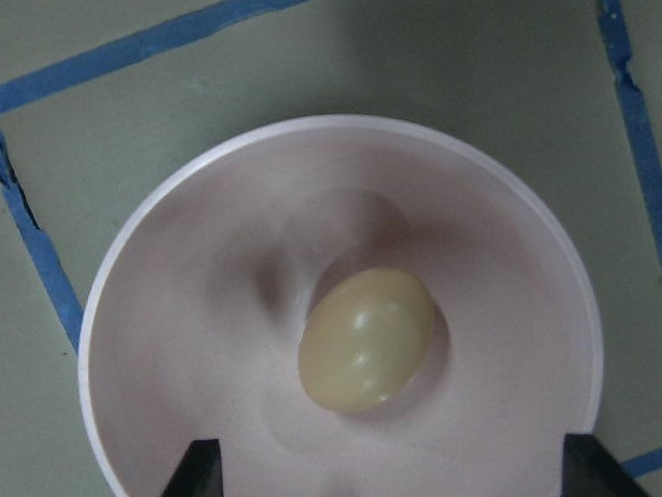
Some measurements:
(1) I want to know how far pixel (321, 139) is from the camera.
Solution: 0.162 m
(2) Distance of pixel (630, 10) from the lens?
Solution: 0.212 m
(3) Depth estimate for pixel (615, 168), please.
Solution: 0.221 m
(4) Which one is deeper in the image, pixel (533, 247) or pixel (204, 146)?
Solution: pixel (204, 146)
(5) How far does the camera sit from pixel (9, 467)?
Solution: 0.235 m
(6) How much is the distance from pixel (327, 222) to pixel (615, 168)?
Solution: 0.118 m
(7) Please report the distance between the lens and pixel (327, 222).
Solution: 0.213 m
